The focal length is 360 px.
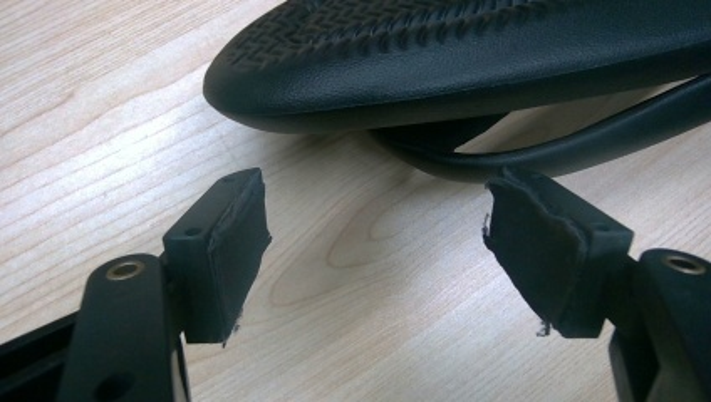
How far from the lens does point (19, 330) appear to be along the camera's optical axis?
0.147 metres

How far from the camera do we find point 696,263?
6.7 centimetres

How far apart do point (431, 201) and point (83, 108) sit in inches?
6.54

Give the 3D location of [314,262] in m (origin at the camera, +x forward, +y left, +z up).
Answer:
(0.161, 0.017, -0.027)

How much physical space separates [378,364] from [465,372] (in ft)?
0.126

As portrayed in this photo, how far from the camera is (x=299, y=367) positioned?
15.3cm

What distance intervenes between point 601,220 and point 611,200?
4.99 inches

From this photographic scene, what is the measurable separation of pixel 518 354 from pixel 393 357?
0.186 feet

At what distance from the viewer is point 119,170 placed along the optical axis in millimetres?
161

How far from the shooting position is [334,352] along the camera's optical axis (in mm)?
155

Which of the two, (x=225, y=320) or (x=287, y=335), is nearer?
(x=225, y=320)

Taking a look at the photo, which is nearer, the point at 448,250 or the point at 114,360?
the point at 114,360

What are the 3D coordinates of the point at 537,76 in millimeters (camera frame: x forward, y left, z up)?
(92, -47, 32)

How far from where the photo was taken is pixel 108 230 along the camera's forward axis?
156 mm

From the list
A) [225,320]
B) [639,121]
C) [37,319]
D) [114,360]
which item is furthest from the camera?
[37,319]

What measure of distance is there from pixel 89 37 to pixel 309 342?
17.5 centimetres

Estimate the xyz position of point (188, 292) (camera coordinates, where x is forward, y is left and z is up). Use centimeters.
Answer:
(7.5, 3.4, -1.9)

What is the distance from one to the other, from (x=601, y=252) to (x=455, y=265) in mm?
96

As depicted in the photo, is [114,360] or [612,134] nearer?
[114,360]

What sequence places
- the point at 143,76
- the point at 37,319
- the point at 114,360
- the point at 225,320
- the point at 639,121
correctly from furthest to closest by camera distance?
1. the point at 143,76
2. the point at 37,319
3. the point at 639,121
4. the point at 225,320
5. the point at 114,360

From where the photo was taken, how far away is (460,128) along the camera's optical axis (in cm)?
16.1

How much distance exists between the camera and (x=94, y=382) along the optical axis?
49 millimetres

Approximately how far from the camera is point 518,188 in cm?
9.2
